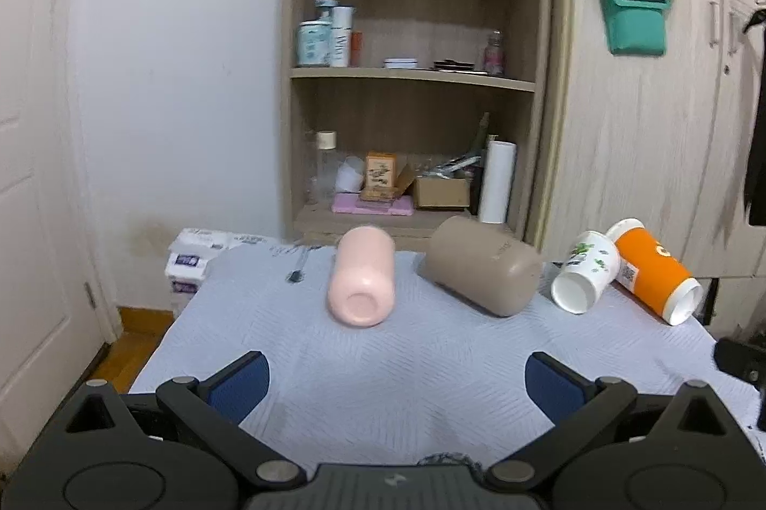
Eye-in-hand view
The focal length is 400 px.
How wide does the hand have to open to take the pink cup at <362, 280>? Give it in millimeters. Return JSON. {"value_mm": 55}
